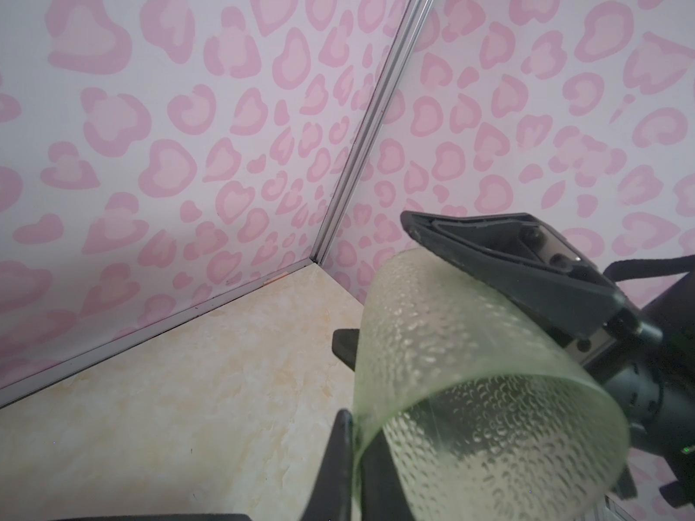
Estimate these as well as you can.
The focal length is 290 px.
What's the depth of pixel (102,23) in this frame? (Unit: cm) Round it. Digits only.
26

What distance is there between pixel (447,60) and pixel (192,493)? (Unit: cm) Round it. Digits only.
74

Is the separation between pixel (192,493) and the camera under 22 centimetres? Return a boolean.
false

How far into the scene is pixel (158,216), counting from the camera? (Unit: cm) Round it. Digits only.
40

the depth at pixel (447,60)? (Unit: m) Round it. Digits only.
0.55

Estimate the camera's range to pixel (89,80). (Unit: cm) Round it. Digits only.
27

